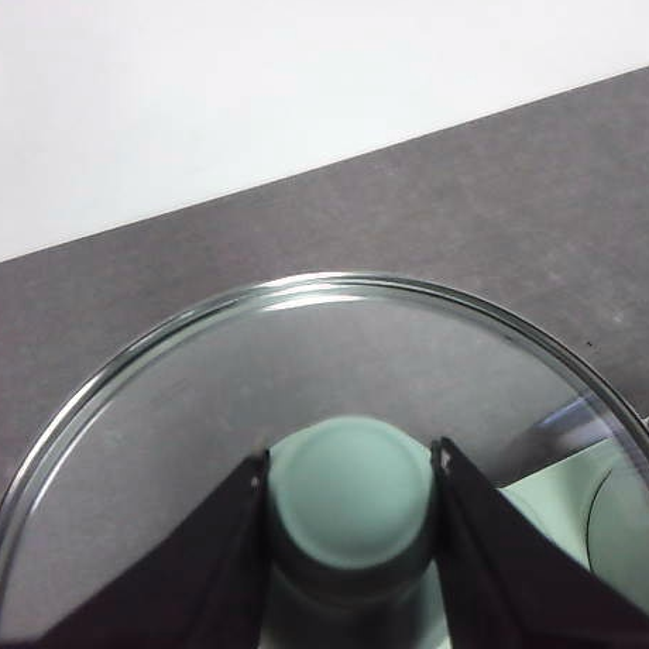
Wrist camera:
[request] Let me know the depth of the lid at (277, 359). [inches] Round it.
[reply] approximately 7 in
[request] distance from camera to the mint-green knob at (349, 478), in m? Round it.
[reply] approximately 0.11 m
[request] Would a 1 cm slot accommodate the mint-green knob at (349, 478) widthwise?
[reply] no
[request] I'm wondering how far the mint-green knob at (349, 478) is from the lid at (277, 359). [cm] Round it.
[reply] approximately 7 cm
